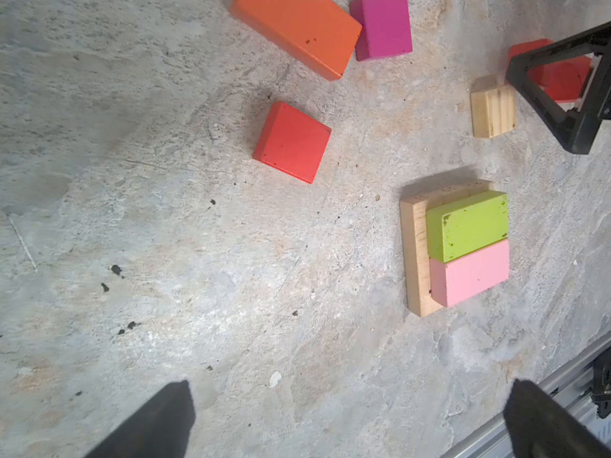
Q: To find the small tan block at pixel x=492, y=103 in a copy of this photo flipped top-to-bottom, should you look on the right or left?
A: right
Q: If the magenta cube at pixel x=380, y=11 were shoved sideways into the small tan block at pixel x=492, y=103, which side of the magenta cube at pixel x=380, y=11 would take the hit, left or right, as the camera sees it?
A: right
Q: If this photo were flipped horizontally, left to right, would the orange brick at pixel x=280, y=2 be on the right or left side of the magenta cube at pixel x=380, y=11?
A: right
Q: With a gradient filter shading the lower part of the frame, which of the small tan block at pixel x=492, y=103 or the magenta cube at pixel x=380, y=11 receives heavier shading?
A: the small tan block
Q: If the camera's near clipping plane were pushed steadily outward, which of the small tan block at pixel x=492, y=103 or the orange brick at pixel x=280, y=2 would get clipped first?
A: the orange brick
Q: If the image is revealed gradually from the bottom up, which of the orange brick at pixel x=280, y=2 or the small tan block at pixel x=492, y=103 appears first?
A: the small tan block
